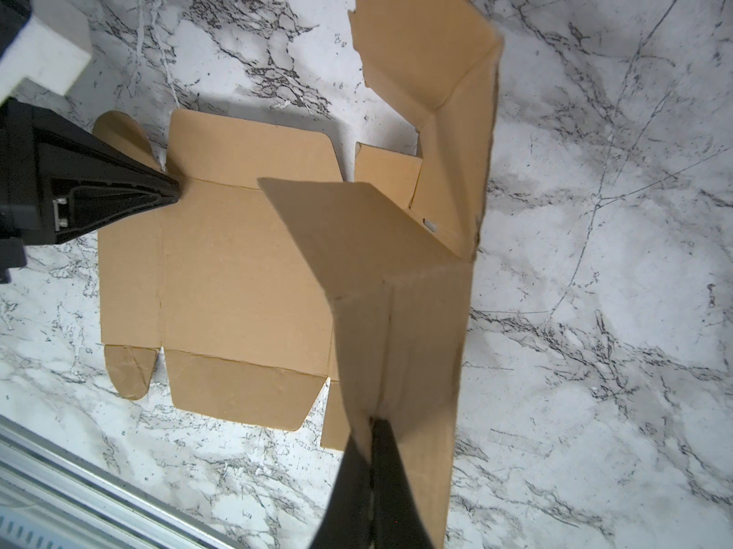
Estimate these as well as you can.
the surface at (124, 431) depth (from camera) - 30.2 centimetres
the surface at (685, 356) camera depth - 24.9 centimetres
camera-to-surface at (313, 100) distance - 22.8 centimetres
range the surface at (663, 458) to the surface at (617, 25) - 33.3 centimetres
